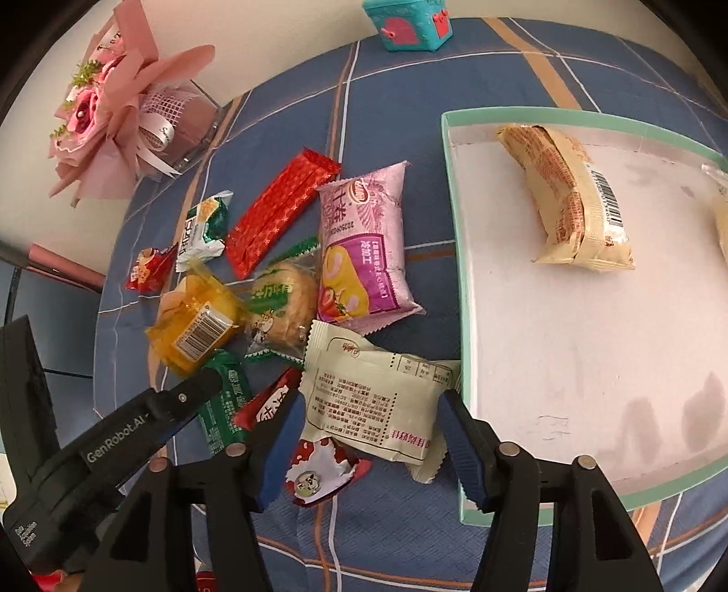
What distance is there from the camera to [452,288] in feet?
0.497

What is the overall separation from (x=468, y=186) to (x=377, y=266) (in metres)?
0.087

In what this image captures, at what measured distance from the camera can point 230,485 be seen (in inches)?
2.31

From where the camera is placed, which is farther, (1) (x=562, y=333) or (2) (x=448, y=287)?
(2) (x=448, y=287)

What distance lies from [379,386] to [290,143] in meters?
0.248

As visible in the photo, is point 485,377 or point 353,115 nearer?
point 485,377

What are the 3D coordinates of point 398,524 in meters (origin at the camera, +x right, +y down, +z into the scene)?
(0.017, 0.119, 0.131)

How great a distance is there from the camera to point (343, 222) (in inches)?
5.55

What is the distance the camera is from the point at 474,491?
0.216ft

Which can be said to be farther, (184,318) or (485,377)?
(184,318)

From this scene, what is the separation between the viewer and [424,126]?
17.9cm

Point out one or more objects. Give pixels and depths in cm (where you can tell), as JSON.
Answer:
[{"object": "green-and-white biscuit", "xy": [282, 305], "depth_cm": 15.7}, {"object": "clear vase", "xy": [199, 143]}, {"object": "cream packet", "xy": [373, 401]}, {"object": "teal toy box", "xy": [409, 22]}, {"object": "beige packet", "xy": [568, 200], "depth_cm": 9.6}, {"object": "teal-rimmed white tray", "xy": [460, 225], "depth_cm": 13.1}]

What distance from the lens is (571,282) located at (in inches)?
4.86

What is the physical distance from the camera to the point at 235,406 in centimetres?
16.9

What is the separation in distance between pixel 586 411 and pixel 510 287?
81 millimetres

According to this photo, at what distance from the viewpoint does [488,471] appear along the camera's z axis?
0.066 metres

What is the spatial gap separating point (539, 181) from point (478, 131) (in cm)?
6.2

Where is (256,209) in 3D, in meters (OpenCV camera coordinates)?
(-0.098, -0.097, 0.218)
